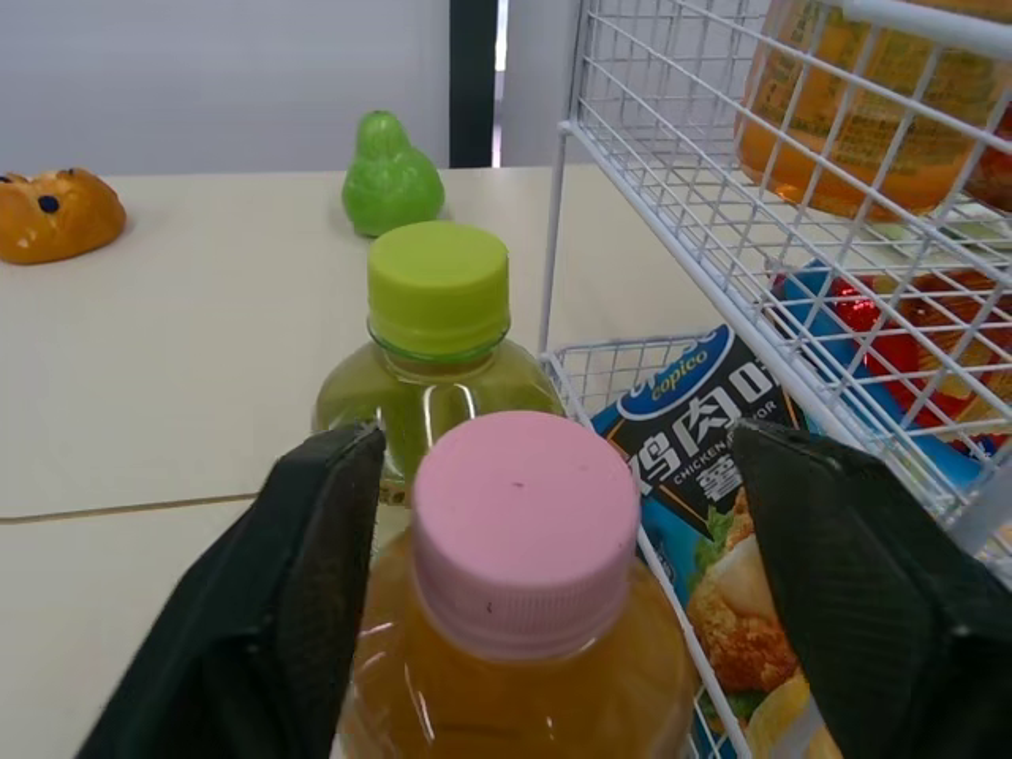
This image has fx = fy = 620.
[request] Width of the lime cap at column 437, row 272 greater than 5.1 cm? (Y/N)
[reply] N
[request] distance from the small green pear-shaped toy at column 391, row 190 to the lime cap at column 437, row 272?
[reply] Straight-line distance, the small green pear-shaped toy at column 391, row 190 to the lime cap at column 437, row 272: 33.2 cm.
